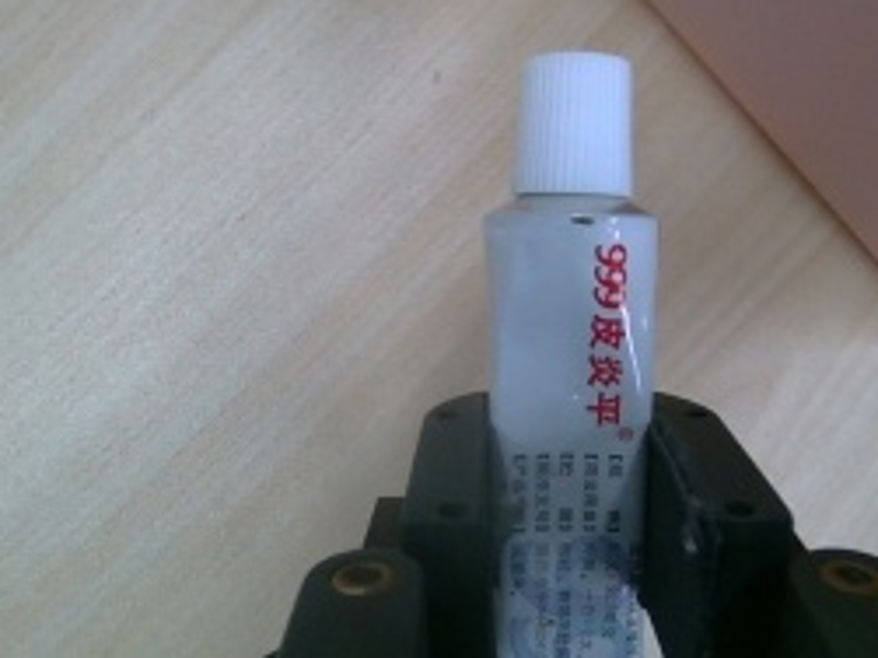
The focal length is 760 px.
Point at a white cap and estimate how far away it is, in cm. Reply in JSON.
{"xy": [578, 85], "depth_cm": 8.7}
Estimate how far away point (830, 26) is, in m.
0.12
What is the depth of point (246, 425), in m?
0.14
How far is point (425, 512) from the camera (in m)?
0.08
